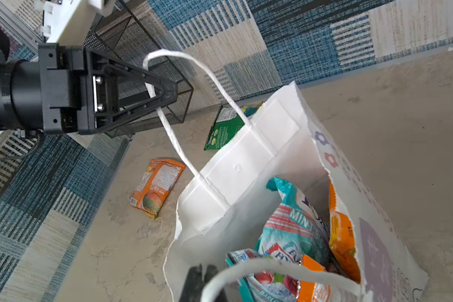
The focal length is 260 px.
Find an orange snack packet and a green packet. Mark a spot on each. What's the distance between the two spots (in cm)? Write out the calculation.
Orange snack packet: pixel (148, 196), depth: about 68.5 cm
Green packet: pixel (227, 124), depth: about 66.6 cm
Gap across the image: about 27.2 cm
Depth gap = 68.5 - 66.6 = 1.9 cm
Total distance = sqrt(gap across the image^2 + depth gap^2) = sqrt(27.2^2 + 1.9^2) = 27.3 cm
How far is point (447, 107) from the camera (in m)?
0.428
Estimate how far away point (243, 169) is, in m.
0.282
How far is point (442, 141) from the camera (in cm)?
40.3
